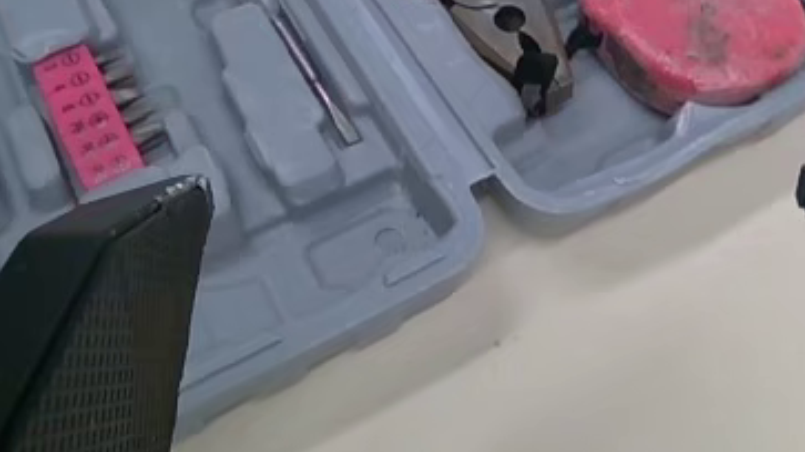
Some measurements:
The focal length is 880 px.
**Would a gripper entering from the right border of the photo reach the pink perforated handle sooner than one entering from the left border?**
no

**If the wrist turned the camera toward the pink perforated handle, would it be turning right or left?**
left

